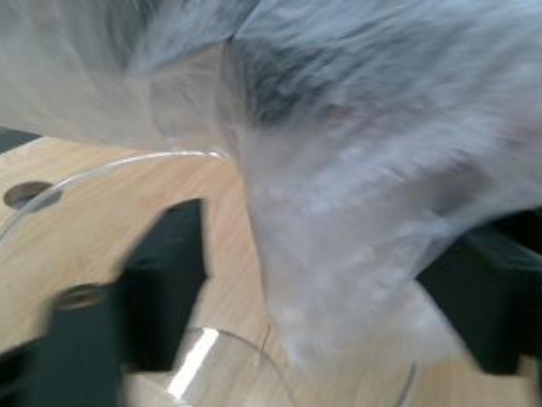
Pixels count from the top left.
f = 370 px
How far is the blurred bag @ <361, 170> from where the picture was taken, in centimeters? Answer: I'd say 8.2 cm.
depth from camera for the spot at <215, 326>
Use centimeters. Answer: 30.2 cm or so.
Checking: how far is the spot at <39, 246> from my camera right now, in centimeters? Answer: Around 33.2 cm.
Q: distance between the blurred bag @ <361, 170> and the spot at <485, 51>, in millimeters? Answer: Roughly 33 mm in a straight line.
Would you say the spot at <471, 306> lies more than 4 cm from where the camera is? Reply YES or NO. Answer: YES
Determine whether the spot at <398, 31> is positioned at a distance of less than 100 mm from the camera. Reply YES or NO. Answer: YES
